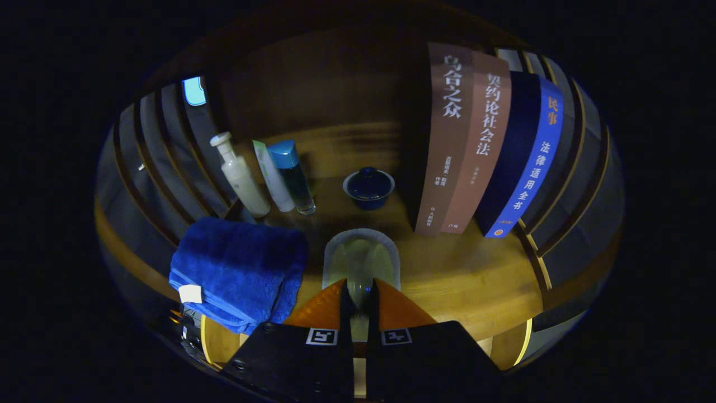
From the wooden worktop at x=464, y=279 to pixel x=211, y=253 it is 32.0 centimeters.
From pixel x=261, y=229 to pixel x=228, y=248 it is 5.3 centimeters.
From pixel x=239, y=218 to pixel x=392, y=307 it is 33.2 centimeters.
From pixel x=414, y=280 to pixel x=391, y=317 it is 13.1 centimeters.
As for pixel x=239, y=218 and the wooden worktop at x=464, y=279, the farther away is pixel x=239, y=218.
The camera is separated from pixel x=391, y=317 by 7.9 centimeters.
